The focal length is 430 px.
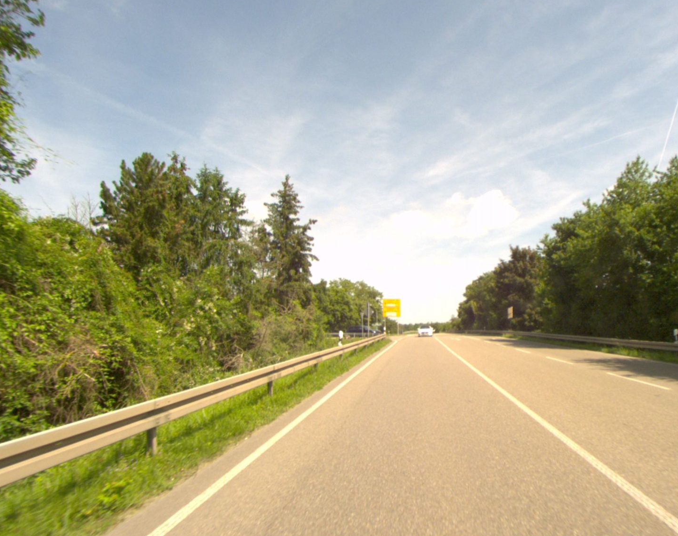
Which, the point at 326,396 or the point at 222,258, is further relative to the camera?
the point at 222,258

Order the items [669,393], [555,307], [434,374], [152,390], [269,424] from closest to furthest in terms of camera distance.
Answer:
[269,424] → [669,393] → [152,390] → [434,374] → [555,307]

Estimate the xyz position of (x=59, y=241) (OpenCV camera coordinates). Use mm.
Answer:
(-6534, -495, 11946)

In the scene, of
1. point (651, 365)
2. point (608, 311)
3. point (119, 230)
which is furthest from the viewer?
point (608, 311)

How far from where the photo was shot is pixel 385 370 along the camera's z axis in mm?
14974

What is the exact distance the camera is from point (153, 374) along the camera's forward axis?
12.6 m

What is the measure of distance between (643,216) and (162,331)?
79.8ft

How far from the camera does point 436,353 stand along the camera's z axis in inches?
874

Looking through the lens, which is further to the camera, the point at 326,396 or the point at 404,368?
the point at 404,368

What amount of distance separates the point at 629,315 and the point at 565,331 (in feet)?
38.1

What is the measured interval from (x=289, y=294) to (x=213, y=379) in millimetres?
15994

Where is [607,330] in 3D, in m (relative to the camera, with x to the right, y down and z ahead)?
(17.08, 3.84, 24.52)

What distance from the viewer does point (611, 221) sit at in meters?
21.9

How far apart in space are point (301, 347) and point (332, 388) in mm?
17710

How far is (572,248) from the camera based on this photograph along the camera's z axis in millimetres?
25579

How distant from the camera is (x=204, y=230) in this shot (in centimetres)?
2555

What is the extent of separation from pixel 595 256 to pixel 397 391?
18883 mm

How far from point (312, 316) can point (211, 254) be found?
7129mm

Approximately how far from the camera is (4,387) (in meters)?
8.46

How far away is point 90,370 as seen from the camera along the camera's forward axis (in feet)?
29.1

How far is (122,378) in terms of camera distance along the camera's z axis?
34.8ft

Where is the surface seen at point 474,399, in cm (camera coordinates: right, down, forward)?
(293, 281, 860)

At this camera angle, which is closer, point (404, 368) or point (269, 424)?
point (269, 424)
